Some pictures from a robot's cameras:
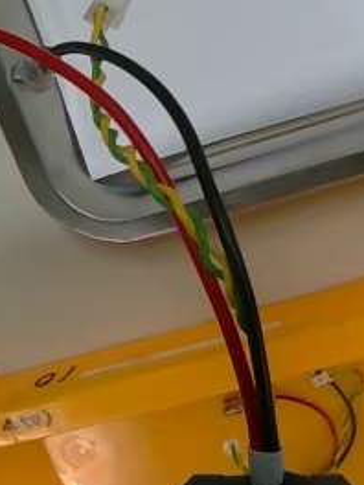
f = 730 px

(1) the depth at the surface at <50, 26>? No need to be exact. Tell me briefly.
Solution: Looks like 0.30 m.
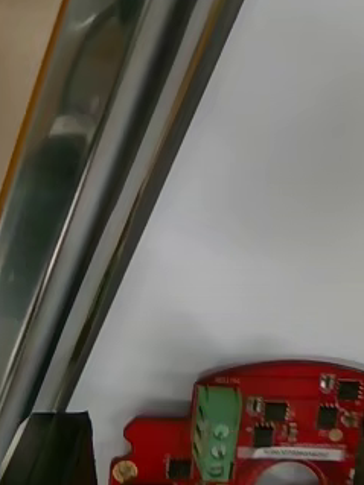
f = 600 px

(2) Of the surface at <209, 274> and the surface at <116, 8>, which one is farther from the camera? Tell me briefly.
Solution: The surface at <209, 274> is deeper.
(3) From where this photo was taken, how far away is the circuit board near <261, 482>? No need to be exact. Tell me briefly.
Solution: Looks like 0.17 m.
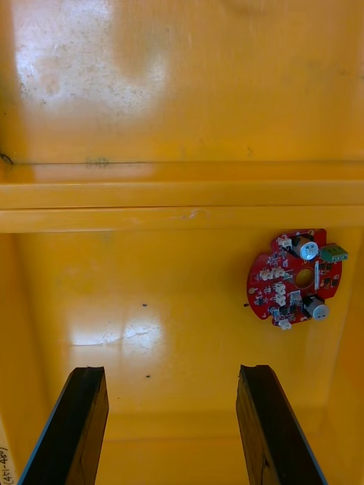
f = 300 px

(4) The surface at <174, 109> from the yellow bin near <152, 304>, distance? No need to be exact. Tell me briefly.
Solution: That's roughly 0.17 m.
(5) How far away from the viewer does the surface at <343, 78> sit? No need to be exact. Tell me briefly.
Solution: Estimated at 0.22 m.
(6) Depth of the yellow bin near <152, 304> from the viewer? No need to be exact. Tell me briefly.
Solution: Roughly 0.28 m.
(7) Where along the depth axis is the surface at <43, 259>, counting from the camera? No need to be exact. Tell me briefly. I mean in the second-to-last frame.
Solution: The depth is 0.11 m.
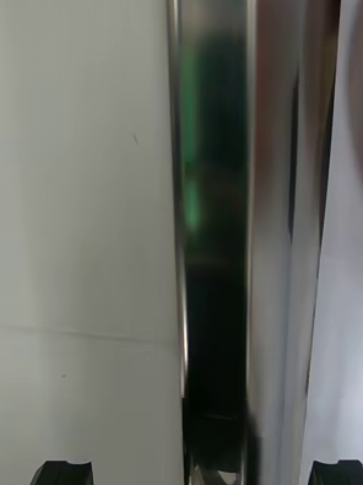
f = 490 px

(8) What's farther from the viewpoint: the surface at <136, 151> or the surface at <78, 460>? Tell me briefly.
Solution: The surface at <78, 460> is further away.
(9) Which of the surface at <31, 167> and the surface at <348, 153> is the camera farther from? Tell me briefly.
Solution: The surface at <31, 167> is further away.
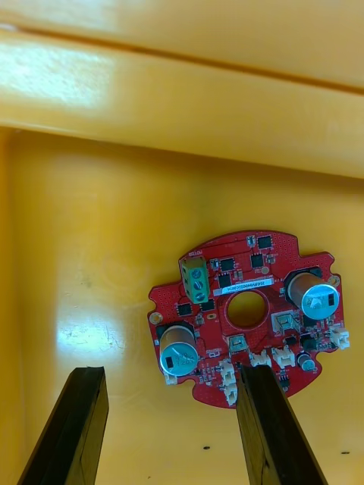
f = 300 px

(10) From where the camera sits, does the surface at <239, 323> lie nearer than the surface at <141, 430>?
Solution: yes
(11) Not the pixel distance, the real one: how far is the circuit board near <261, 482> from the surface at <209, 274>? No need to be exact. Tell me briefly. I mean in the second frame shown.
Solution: approx 0.06 m
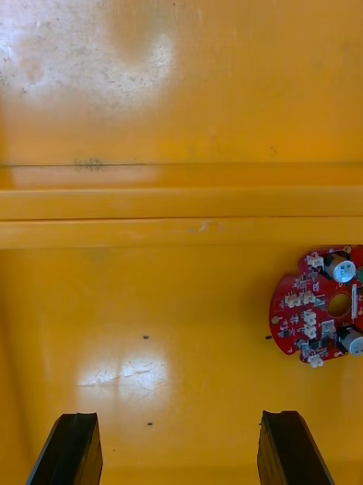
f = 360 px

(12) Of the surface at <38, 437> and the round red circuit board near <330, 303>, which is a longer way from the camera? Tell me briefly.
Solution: Farther: the surface at <38, 437>
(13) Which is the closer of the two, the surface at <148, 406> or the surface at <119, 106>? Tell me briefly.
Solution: Pretty sure it's the surface at <119, 106>.
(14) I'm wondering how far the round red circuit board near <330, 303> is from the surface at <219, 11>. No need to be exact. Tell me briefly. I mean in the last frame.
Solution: About 0.21 m, straight-line.
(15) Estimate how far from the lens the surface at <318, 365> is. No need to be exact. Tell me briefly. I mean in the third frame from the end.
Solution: Roughly 0.10 m.
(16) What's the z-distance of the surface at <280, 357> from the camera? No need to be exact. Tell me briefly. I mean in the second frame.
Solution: Approximately 0.15 m.
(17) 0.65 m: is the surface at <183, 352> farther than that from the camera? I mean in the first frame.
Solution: no
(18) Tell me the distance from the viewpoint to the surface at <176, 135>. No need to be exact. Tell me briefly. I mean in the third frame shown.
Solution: It's 0.23 m away.
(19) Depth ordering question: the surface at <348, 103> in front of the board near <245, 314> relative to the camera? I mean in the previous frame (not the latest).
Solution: yes
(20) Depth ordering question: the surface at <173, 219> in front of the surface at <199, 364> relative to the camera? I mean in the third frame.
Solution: yes
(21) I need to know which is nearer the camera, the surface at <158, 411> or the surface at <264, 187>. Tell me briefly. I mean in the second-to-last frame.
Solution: The closer one is the surface at <264, 187>.
